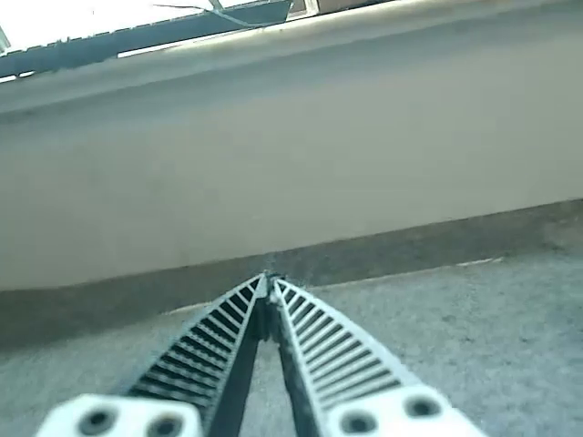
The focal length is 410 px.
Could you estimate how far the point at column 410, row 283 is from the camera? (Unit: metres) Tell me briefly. Roughly 0.428 metres.
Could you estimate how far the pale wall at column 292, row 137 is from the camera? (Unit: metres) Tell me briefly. Roughly 0.481 metres.
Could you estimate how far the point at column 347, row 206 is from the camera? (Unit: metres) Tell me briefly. Roughly 0.519 metres.
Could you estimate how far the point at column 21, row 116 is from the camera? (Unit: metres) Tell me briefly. Roughly 0.465 metres.
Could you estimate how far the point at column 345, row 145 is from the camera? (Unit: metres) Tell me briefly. Roughly 0.485 metres.
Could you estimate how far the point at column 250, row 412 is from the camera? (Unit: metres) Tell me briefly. Roughly 0.326 metres.
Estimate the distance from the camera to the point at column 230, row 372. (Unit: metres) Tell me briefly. It's 0.088 metres away.
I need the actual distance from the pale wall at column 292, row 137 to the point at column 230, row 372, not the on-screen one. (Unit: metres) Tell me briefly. Looks like 0.413 metres.
